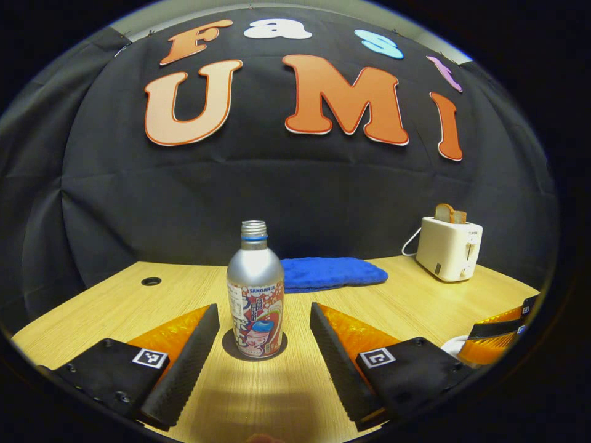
Q: Pixel x=220, y=84 or pixel x=123, y=340, which one's closer?
A: pixel x=123, y=340
Q: Which one is less deep in the scene, pixel x=108, y=298 or pixel x=390, y=223?
A: pixel x=108, y=298
Q: Pixel x=165, y=189 or pixel x=354, y=312, farther from camera?
A: pixel x=165, y=189
Q: How far does pixel x=311, y=229 lie from the point of view of this shot?
A: 19.9 in
Q: How far off is pixel x=220, y=84 from pixel x=354, y=312?
A: 25.6 in
